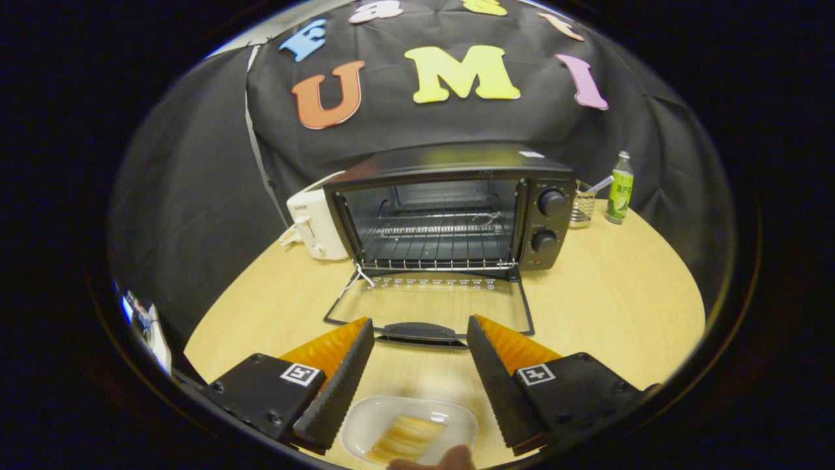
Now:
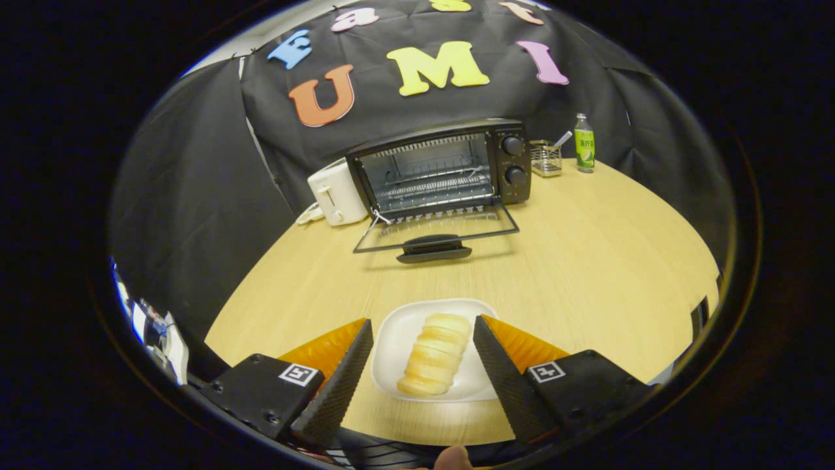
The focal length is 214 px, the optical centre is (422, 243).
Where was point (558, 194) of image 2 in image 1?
[581, 251]
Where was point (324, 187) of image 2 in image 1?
[304, 215]
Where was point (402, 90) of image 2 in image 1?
[416, 96]
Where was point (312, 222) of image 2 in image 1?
[295, 244]
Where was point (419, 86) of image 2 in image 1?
[437, 93]
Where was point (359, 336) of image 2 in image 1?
on the gripper
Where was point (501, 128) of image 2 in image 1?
[543, 177]
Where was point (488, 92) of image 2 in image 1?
[516, 109]
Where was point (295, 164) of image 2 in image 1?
[290, 168]
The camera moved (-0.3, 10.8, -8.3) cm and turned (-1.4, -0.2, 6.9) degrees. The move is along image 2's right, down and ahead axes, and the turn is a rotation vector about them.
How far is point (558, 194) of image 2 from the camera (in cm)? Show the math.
Match in image 1: (581, 251)
Lens distortion: too large to triangulate
Depth: about 39.0 cm
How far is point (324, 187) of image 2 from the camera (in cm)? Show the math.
Match in image 1: (304, 215)
Lens distortion: too large to triangulate
Depth: about 43.8 cm
